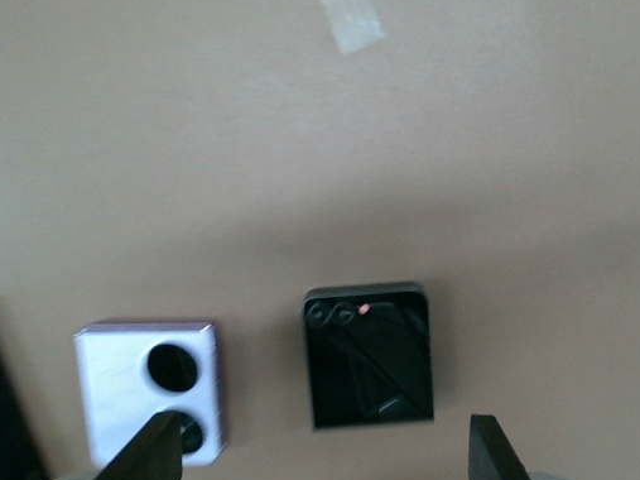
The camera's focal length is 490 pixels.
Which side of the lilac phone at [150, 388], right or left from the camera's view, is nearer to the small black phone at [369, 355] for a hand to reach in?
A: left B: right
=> B
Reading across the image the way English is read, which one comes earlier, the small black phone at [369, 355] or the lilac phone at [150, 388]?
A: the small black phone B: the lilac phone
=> B
